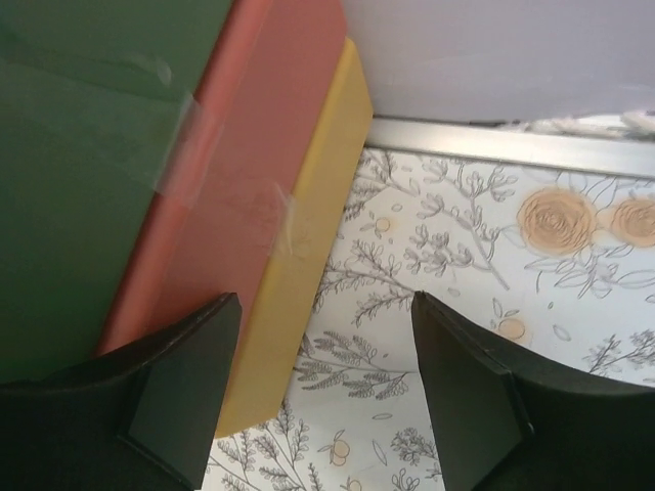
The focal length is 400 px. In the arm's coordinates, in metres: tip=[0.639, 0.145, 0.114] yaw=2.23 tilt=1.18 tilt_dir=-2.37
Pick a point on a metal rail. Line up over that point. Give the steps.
Metal rail: at (512, 138)
Going straight down, the gripper lands at: (371, 327)
Offset right in the picture: about 0.091 m
Offset up in the picture: about 0.113 m
Picture right, in the arm's axes = (cos(yaw), sin(yaw)) = (cos(2.23), sin(2.23)) = (-0.612, 0.790)
Picture up, in the arm's axes = (-sin(yaw), cos(yaw)) = (-0.790, -0.612)
Move = offset right * picture right + offset up * picture up = 0.091 * (-0.612, 0.790) + 0.113 * (-0.790, -0.612) = (-0.145, 0.003) m
New position = tip + move = (0.639, 0.145) + (-0.145, 0.003) = (0.494, 0.148) m
Length of the move = sqrt((-0.145)^2 + 0.003^2) = 0.145 m
Already lined up (within 0.02 m)? 0.145 >= 0.02, so no
